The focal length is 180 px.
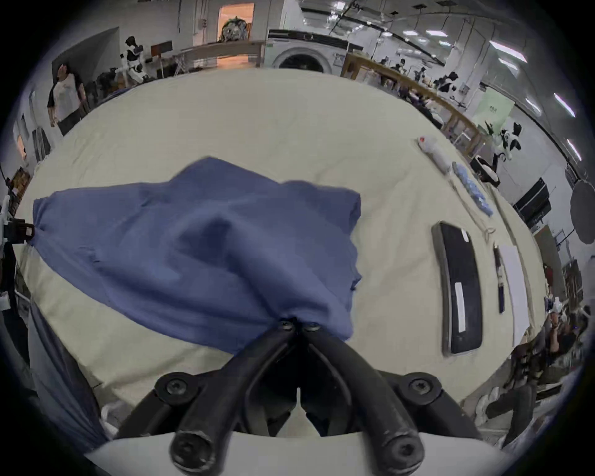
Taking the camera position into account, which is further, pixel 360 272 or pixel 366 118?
pixel 366 118

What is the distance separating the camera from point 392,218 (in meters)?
0.180

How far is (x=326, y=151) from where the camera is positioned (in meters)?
0.225

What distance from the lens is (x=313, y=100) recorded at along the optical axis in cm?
33.4

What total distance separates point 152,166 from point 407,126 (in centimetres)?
58.9

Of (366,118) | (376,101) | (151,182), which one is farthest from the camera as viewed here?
(376,101)

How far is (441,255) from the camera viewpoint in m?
0.164

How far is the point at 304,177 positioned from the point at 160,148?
0.758ft

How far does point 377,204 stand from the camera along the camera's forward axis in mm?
187

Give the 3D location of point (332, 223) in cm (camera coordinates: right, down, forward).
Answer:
(2.7, -1.1, 13.4)

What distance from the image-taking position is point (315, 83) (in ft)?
1.460

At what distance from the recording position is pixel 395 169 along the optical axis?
0.232 metres

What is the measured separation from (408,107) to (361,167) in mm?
786

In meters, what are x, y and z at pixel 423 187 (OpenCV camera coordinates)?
(0.199, -0.081, 0.225)

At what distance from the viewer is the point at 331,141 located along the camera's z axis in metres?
0.240

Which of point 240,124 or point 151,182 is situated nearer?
point 151,182

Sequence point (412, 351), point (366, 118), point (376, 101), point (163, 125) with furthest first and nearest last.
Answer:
point (376, 101)
point (366, 118)
point (163, 125)
point (412, 351)

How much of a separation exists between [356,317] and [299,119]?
31.1cm

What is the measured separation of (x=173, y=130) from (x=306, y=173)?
0.256m

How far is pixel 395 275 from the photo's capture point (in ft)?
0.480

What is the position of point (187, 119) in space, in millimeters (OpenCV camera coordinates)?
(-210, -226, 241)

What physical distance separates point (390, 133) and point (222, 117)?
34.3 centimetres

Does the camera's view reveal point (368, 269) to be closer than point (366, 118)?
Yes
